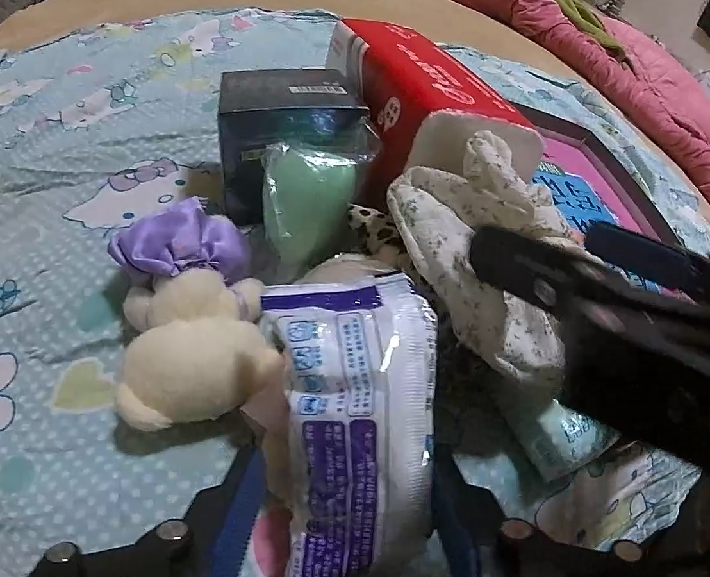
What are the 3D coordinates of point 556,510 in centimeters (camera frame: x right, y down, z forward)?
(9.6, 9.9, 14.4)

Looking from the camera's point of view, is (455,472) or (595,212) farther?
(595,212)

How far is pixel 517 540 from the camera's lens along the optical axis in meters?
0.064

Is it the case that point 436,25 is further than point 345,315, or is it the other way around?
point 436,25

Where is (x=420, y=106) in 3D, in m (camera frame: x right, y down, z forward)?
(0.029, -0.082, 0.160)

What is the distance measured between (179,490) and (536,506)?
0.150 meters

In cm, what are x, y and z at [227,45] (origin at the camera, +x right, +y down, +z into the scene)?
(-13.9, -28.2, 36.8)

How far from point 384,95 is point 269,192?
7.9 centimetres

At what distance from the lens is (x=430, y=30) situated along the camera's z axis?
56.4cm

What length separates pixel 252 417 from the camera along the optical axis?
5.00 inches

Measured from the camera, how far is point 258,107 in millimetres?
172

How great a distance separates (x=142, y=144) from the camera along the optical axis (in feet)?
0.777

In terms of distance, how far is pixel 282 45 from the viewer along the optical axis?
38.8cm

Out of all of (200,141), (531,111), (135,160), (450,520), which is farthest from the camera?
(531,111)

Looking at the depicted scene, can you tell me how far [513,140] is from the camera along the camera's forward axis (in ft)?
0.561

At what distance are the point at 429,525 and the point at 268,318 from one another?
81 millimetres

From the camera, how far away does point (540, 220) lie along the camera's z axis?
0.155 meters

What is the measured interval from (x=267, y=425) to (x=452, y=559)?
0.074 meters

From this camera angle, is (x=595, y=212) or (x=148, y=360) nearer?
(x=148, y=360)

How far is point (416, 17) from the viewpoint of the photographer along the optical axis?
60.5 cm

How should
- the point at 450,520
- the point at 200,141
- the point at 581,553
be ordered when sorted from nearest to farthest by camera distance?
1. the point at 581,553
2. the point at 450,520
3. the point at 200,141

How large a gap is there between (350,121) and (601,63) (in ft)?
2.893

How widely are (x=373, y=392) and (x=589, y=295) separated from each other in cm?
6.0
